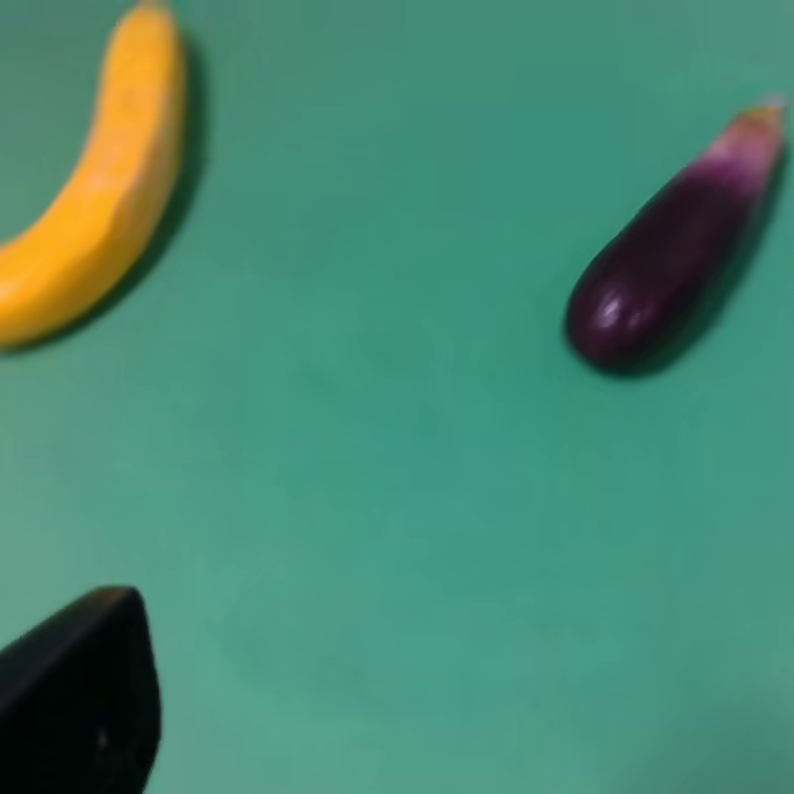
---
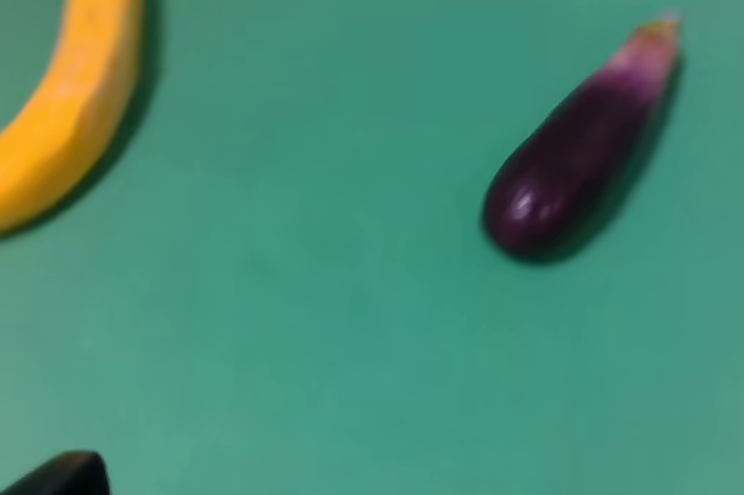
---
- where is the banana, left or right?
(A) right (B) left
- B
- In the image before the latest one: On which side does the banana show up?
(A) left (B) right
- A
